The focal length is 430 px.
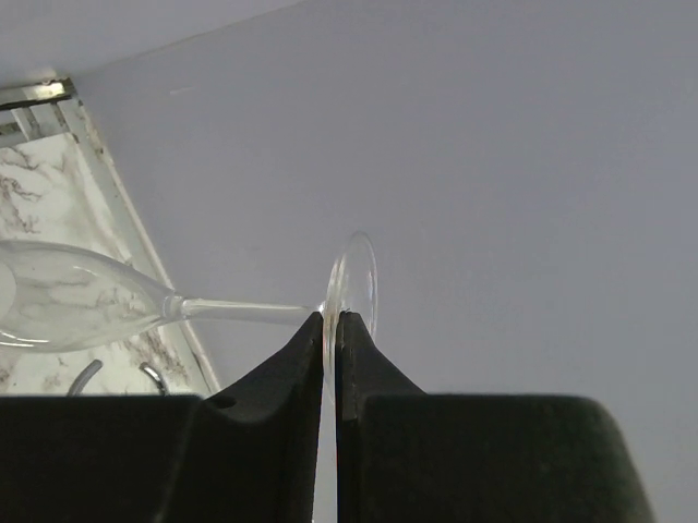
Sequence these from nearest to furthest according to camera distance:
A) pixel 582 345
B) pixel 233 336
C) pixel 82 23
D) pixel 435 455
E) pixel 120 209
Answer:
pixel 435 455
pixel 82 23
pixel 582 345
pixel 120 209
pixel 233 336

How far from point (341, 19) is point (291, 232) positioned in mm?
203

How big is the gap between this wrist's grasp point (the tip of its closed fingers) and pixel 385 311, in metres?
0.319

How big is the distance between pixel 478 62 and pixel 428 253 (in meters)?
0.172

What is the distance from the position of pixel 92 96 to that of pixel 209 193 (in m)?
0.151

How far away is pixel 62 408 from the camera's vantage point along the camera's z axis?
0.109 ft

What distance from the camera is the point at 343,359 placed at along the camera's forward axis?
10.0cm

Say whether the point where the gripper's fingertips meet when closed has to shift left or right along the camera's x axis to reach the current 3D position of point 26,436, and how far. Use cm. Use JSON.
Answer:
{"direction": "left", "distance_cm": 1.7}

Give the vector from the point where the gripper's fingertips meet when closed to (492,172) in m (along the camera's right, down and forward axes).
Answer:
(0.127, -0.100, 0.216)

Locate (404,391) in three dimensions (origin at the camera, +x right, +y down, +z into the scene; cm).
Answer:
(0.9, 2.3, 7.8)

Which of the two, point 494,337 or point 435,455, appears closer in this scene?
point 435,455

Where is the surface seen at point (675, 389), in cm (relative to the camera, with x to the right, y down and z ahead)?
(31.9, 12.1, 41.8)

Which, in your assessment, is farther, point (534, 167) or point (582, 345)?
point (582, 345)

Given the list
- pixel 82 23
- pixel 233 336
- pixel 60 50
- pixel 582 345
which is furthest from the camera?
pixel 233 336

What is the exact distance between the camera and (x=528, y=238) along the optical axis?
1.258 feet

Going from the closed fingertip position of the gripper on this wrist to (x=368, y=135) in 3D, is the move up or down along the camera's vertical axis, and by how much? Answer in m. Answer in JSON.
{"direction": "up", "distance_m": 0.135}

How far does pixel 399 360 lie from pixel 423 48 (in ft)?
1.051

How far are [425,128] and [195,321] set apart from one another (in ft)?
1.221

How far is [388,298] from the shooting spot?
0.456 m

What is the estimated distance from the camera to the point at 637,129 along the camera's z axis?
322mm

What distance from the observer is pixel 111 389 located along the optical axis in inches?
16.82

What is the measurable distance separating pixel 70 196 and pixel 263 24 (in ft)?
0.789

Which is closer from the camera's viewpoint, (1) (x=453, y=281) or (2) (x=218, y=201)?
(1) (x=453, y=281)

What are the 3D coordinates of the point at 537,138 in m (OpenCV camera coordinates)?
(0.149, -0.104, 0.343)

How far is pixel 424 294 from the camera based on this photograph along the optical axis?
0.441 metres

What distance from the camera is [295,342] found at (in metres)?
0.110

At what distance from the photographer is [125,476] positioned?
0.098 feet
